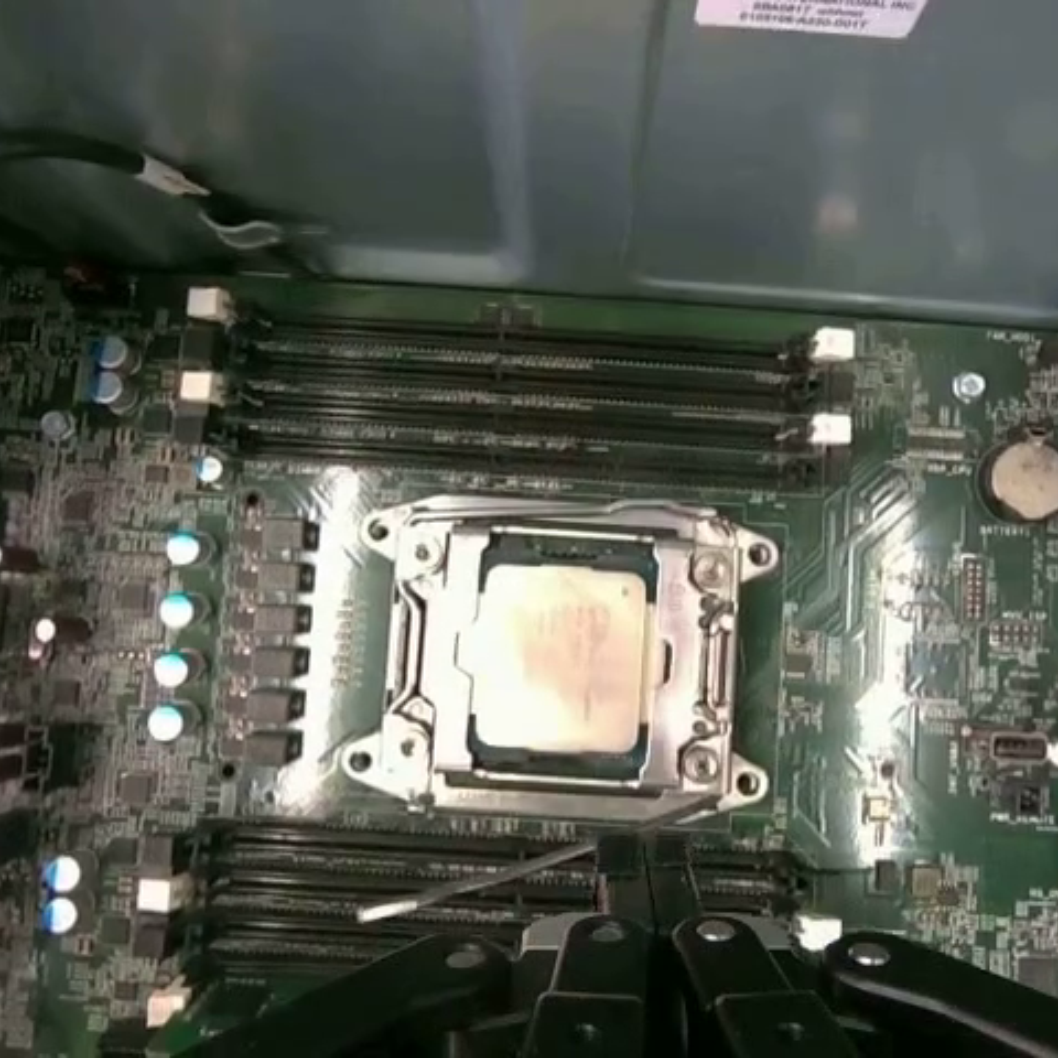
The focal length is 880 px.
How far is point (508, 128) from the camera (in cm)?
15.3
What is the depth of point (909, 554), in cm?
21.9
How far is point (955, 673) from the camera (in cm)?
21.7
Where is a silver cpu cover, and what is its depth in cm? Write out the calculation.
Position in the image: (560, 651)
Endpoints: (388, 651), (734, 665)
Apparent span = √((734 - 388)² + (665 - 651)²) = 346 px
True span ≈ 8.3 cm
Distance from the camera = focal length · true span / apparent span = 880 · 8.3 / 346 = 21.1 cm
